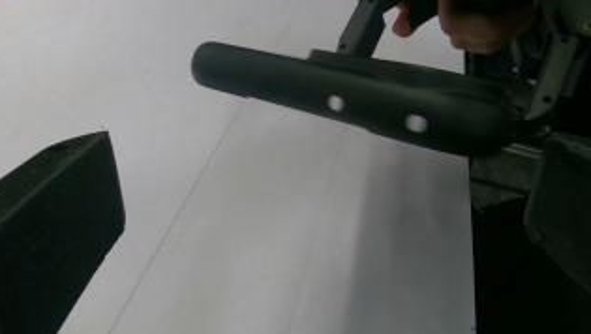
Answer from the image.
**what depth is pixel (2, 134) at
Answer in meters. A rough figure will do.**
0.30 m

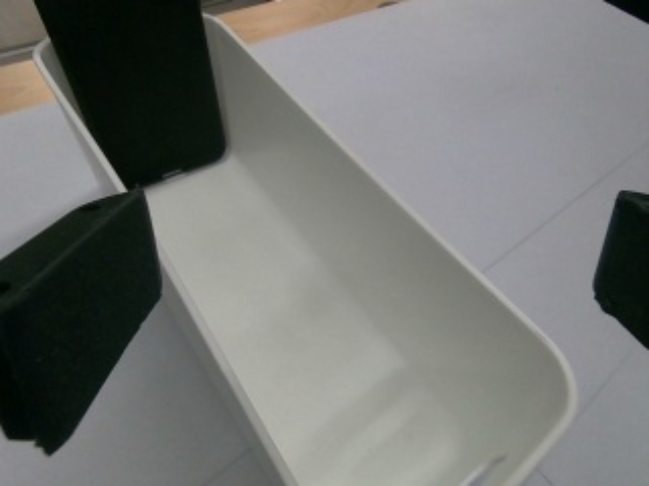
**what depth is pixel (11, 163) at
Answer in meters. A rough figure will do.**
0.30 m

